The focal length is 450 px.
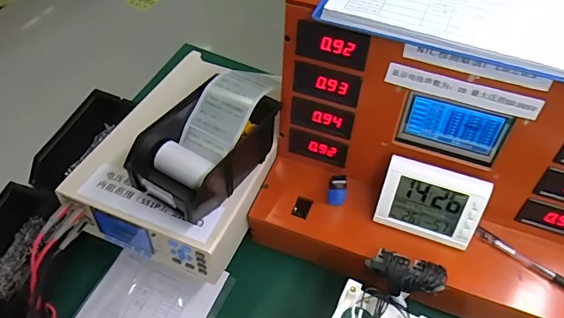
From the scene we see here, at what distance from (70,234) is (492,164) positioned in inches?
19.65

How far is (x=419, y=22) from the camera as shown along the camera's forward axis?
42.6cm

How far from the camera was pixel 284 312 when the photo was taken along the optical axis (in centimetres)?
58.3

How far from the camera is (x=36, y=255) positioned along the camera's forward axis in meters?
0.523

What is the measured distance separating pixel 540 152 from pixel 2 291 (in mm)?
673

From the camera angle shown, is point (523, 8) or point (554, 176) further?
point (554, 176)

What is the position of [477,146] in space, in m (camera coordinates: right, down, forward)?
(0.217, -0.014, 0.501)

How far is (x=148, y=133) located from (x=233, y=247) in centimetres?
17.8

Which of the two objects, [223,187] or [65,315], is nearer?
[223,187]

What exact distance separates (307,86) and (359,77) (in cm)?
6.6

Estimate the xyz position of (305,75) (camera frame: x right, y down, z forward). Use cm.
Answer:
(2.8, -9.7, 52.5)

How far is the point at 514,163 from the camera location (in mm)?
492

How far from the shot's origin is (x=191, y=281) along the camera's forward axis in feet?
2.002

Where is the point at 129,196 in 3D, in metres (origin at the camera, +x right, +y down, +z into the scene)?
(-0.185, 0.046, 0.547)

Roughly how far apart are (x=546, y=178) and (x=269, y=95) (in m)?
0.327

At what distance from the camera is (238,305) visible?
0.591m

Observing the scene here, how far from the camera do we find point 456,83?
45.6 cm

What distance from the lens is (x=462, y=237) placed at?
51.7 cm

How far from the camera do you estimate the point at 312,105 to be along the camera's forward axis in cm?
55.0

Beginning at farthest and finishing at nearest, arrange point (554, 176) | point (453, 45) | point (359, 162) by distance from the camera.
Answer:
point (359, 162) → point (554, 176) → point (453, 45)

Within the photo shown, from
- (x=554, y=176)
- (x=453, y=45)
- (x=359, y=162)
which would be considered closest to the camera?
(x=453, y=45)

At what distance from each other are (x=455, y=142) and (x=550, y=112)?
9.9 centimetres

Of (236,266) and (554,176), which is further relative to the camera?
(236,266)
